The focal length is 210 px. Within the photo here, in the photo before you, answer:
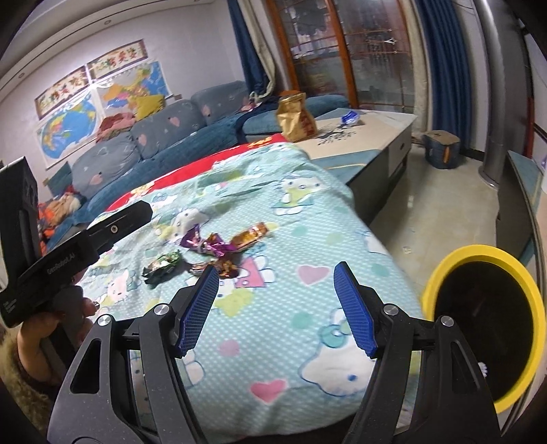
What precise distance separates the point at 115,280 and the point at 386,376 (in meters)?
0.42

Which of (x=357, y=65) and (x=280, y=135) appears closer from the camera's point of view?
(x=280, y=135)

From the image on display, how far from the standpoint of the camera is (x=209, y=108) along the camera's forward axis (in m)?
2.54

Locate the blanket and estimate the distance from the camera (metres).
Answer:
[308,239], 0.281 metres

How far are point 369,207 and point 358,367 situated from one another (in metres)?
0.90

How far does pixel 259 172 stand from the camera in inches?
18.10

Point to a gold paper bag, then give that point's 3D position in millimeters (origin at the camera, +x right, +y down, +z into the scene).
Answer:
(294, 116), at (108, -515, 985)

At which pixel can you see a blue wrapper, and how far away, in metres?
(350, 118), 1.083 metres

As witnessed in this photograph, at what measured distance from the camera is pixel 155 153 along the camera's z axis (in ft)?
7.26

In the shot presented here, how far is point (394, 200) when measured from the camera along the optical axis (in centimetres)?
114.1

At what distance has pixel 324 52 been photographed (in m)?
1.91

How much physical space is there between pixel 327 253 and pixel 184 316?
206 millimetres

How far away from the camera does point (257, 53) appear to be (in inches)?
82.18

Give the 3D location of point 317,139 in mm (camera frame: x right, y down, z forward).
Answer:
(230, -412, 1039)

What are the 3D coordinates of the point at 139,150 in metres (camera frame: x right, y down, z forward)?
(-1.632, -0.817, 2.106)

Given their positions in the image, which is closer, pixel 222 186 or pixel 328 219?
pixel 328 219

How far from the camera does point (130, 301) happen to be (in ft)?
0.82

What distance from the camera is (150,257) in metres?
0.33

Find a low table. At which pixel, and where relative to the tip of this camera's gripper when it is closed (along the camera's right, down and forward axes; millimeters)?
[376,137], offset (511, -436, 774)

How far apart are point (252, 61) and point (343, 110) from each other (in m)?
1.58

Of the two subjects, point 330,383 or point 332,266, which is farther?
point 332,266

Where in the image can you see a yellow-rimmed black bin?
[485,328]
